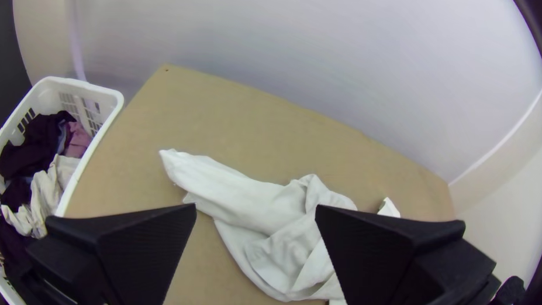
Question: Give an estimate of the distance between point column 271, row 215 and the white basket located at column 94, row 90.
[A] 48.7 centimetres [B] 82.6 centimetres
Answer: A

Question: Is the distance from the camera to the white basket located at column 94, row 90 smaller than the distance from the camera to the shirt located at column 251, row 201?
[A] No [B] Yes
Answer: A

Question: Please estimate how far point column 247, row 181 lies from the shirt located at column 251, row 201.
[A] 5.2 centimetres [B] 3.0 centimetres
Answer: B

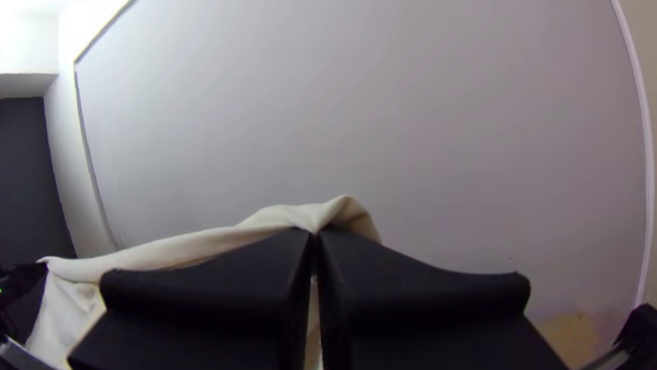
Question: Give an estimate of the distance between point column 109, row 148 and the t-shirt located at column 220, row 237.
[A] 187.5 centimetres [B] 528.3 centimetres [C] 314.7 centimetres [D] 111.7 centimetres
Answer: D

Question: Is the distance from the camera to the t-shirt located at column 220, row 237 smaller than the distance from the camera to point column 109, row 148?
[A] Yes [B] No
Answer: A

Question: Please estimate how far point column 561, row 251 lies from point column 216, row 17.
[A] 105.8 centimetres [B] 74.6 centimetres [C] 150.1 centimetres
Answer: A

